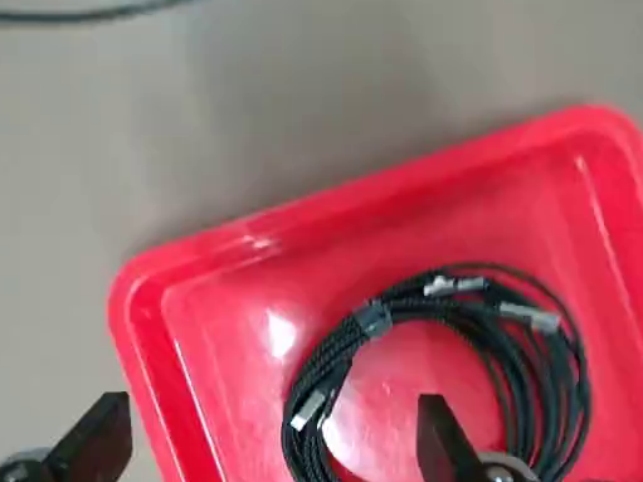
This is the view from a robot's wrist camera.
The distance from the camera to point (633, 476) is 328 mm.
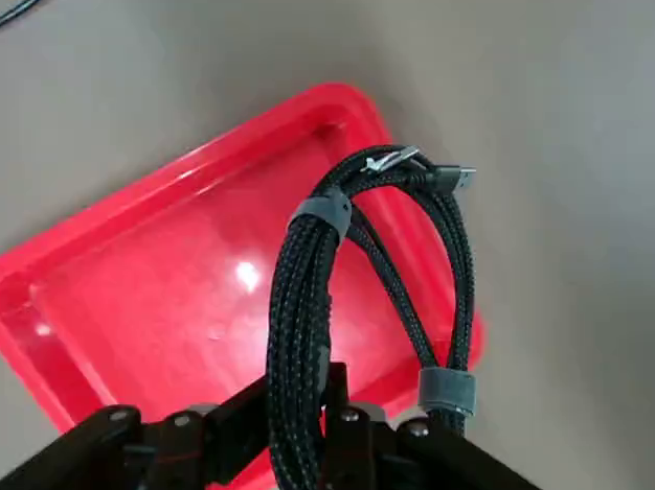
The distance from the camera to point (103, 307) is 335 mm.
